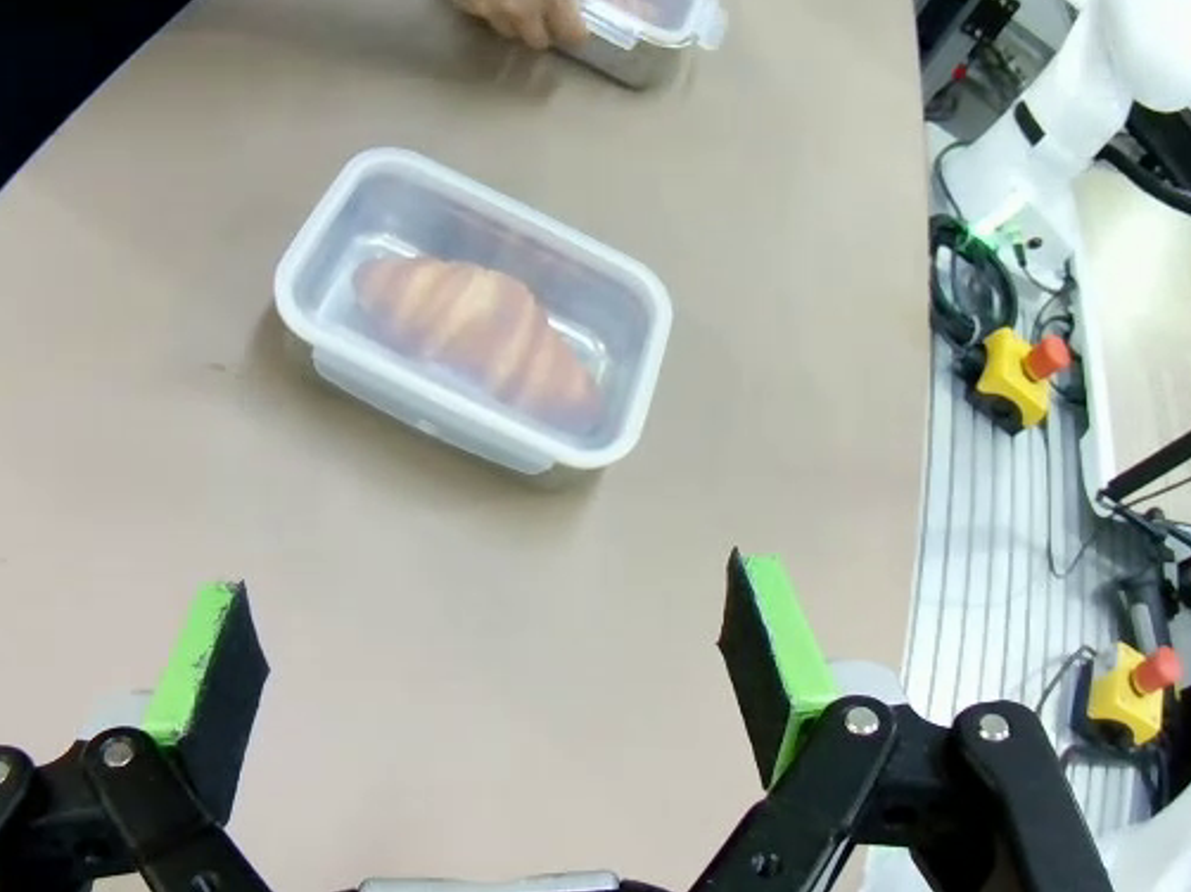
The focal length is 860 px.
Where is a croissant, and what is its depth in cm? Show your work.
Location: (468, 319)
Edges: (359, 268), (591, 379)
Apparent size = sqrt((591 - 359)^2 + (379 - 268)^2) = 257 px
True size: about 14.0 cm
Distance from the camera = focal length * true size / apparent size = 860 * 14.0 / 257 = 46.8 cm
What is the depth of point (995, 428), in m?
0.784
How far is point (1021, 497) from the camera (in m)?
0.746
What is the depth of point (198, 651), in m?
0.117
